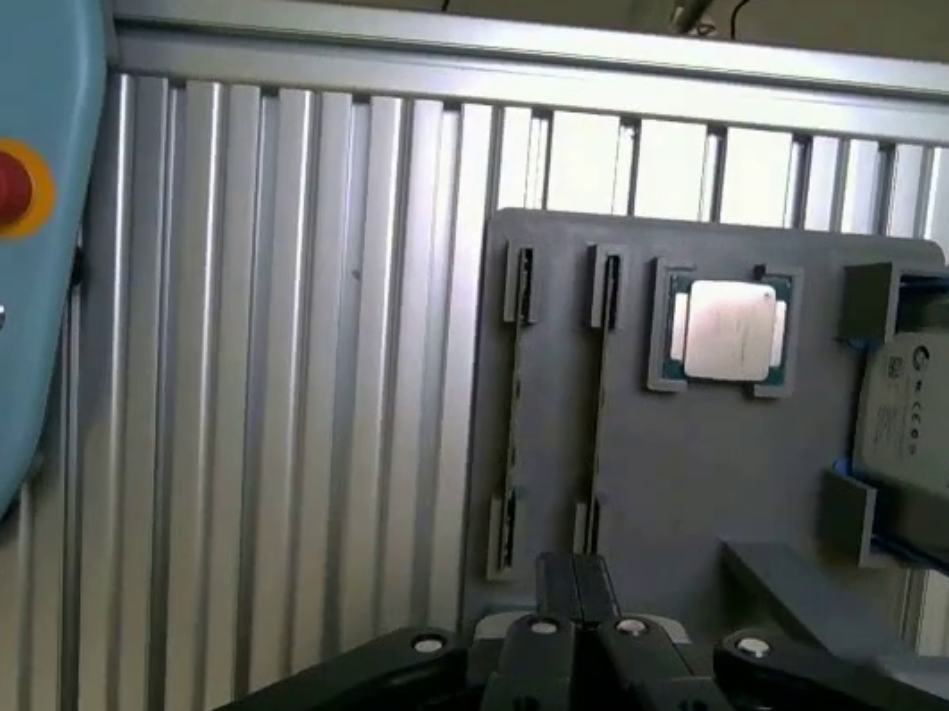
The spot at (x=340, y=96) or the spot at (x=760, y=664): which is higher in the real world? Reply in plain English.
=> The spot at (x=760, y=664) is higher.
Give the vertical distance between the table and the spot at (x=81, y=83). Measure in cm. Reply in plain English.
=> It's 4.4 cm up.
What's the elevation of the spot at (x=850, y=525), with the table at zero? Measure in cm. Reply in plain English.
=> It's 3.5 cm up.
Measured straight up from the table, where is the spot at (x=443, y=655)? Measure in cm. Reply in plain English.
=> It's 22.4 cm up.
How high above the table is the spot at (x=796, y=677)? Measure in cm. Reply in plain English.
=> It's 23.2 cm up.
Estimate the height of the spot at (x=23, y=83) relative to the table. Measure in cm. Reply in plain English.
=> It's 4.5 cm up.
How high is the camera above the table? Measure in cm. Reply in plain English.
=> It's 32.1 cm up.
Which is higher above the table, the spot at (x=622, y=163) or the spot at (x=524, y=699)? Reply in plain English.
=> It's the spot at (x=524, y=699).
